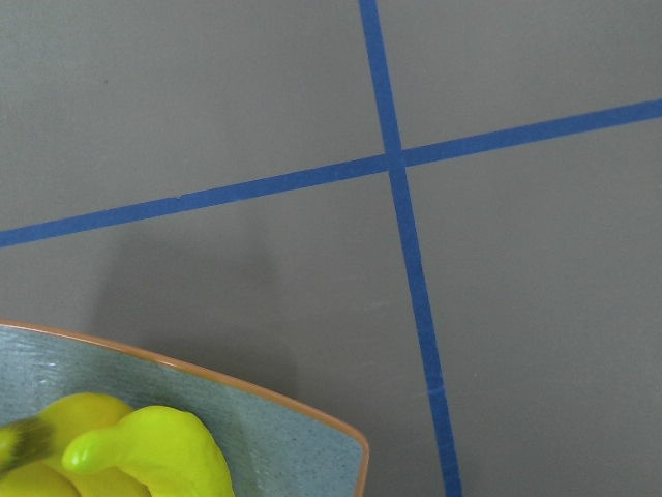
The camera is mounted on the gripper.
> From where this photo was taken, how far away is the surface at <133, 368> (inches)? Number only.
9.7
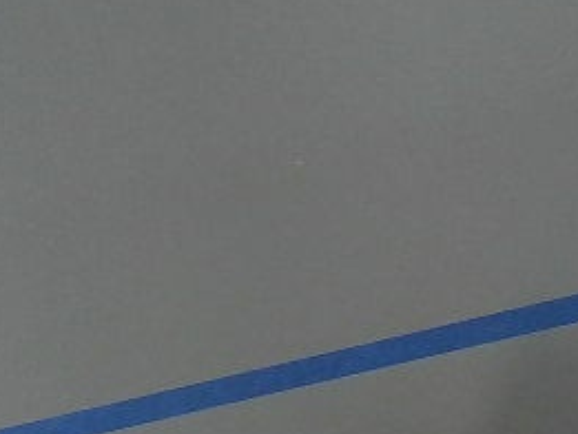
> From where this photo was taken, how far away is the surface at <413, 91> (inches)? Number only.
15.0
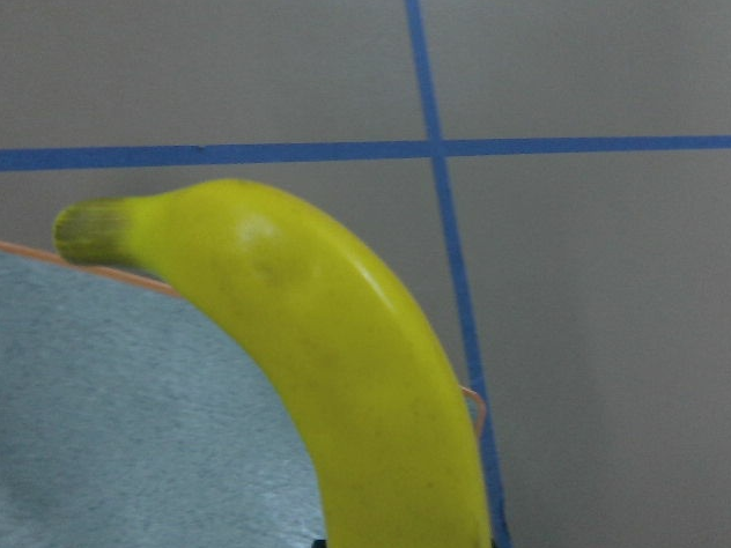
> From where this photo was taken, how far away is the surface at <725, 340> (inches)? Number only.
15.2
